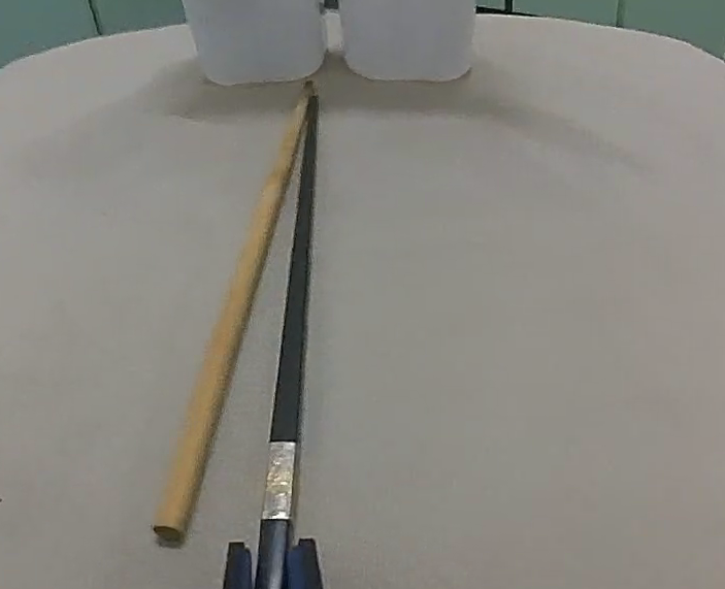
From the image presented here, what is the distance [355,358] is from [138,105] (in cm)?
21.0

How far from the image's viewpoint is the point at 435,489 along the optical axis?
0.444 ft

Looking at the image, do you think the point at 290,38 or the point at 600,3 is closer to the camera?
the point at 290,38

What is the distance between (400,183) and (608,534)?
0.475 ft

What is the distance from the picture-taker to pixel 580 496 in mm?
132

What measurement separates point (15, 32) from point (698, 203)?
1.47 meters

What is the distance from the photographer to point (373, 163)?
0.24 meters

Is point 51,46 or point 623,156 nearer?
point 623,156

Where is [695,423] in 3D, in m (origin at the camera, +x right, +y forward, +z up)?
(0.087, 0.146, -0.029)

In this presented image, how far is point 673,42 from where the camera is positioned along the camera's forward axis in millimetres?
361

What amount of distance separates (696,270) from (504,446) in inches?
4.01

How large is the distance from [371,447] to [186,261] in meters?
0.09

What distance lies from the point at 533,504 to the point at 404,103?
7.87 inches

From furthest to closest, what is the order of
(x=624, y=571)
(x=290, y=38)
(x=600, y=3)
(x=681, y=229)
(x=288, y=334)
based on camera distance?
(x=600, y=3) > (x=290, y=38) > (x=681, y=229) > (x=288, y=334) > (x=624, y=571)

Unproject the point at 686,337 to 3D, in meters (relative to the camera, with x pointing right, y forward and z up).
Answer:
(0.095, 0.168, -0.009)

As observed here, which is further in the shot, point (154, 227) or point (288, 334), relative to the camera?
point (154, 227)

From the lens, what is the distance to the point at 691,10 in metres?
1.49

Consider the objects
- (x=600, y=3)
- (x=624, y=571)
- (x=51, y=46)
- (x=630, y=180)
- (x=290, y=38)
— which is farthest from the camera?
(x=600, y=3)

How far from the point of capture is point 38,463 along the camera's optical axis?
0.14m

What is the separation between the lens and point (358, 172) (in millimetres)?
236

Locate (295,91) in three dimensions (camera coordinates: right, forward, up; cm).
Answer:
(-2.9, 29.4, 9.8)

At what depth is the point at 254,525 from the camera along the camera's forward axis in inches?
5.07

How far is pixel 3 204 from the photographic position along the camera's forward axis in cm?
24.5
